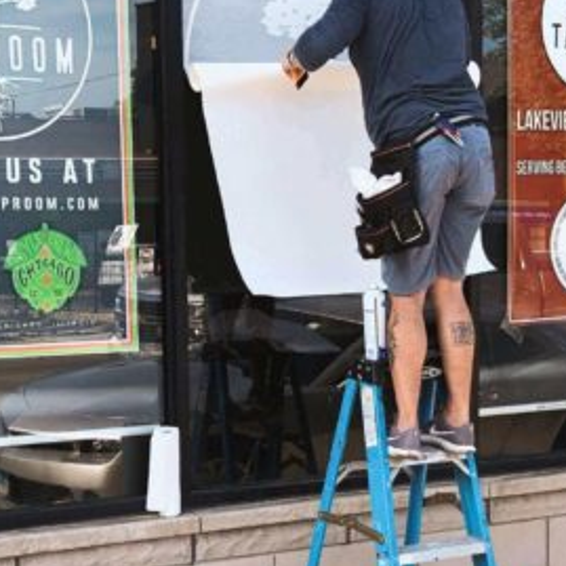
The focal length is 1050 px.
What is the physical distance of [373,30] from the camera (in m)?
3.48

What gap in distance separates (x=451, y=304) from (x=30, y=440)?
5.04 feet

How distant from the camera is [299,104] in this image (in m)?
3.91

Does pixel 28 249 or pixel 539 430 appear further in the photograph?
pixel 539 430

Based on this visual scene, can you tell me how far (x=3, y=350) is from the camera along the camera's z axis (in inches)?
139

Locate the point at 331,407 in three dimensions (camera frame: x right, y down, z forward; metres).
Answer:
(0.19, 0.48, 4.16)

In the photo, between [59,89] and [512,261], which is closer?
[59,89]

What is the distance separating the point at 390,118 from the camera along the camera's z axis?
11.5 ft

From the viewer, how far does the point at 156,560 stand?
3696mm

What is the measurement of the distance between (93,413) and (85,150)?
3.06 ft

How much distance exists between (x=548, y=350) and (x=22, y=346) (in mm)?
2264

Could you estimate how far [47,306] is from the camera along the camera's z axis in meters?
3.62

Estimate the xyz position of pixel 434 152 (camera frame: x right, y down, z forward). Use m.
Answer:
(0.49, -0.42, 3.42)

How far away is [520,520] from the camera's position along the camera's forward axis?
4349 mm

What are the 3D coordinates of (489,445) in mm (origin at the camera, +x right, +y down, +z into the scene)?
(846, 663, 4442)

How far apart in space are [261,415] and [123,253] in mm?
840

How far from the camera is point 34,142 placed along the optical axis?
353 cm

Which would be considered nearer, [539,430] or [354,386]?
[354,386]

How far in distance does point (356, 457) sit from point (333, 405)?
0.23 meters

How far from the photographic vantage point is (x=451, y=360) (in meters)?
3.67

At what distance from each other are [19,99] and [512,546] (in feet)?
8.54
